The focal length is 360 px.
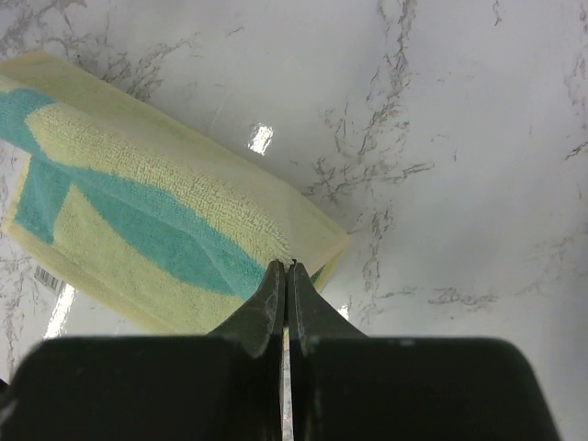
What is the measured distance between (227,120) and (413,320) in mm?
183

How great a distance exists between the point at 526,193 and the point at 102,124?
9.48 inches

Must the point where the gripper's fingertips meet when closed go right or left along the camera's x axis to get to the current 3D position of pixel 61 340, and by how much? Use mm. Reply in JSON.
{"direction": "left", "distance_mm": 21}

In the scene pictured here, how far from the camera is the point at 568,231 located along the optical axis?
207 millimetres

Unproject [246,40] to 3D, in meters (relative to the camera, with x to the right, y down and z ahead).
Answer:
(-0.030, -0.119, 0.236)

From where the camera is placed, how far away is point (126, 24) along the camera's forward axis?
0.254 m

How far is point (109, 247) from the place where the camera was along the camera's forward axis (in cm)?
27.7

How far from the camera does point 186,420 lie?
3.0 cm

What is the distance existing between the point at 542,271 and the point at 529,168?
0.062 meters

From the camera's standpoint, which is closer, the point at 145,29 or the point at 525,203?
the point at 525,203

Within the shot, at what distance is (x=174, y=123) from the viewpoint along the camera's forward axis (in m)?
0.246

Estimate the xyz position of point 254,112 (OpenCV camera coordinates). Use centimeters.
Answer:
(-2.5, -7.3, 24.1)

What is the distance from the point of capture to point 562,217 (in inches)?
8.13

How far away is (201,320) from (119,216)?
9.9 centimetres

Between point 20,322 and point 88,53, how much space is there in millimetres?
241

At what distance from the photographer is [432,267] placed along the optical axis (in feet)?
0.748

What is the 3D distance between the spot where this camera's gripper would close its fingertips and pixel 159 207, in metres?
0.078

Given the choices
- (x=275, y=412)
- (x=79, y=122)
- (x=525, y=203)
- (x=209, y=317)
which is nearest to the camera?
(x=275, y=412)

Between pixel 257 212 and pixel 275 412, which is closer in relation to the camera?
pixel 275 412

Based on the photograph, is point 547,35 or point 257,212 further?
point 547,35

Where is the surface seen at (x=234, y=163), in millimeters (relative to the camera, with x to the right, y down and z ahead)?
(-38, -38, 236)

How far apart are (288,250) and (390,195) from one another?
0.103m

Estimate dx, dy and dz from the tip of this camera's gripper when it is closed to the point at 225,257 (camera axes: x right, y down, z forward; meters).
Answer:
(-0.030, -0.003, 0.026)

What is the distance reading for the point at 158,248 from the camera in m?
0.266

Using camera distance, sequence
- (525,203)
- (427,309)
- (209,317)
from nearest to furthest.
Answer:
(525,203) < (427,309) < (209,317)

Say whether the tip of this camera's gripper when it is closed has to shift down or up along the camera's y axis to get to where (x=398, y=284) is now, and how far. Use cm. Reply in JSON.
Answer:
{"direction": "down", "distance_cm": 2.0}

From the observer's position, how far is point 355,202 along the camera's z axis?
0.767ft
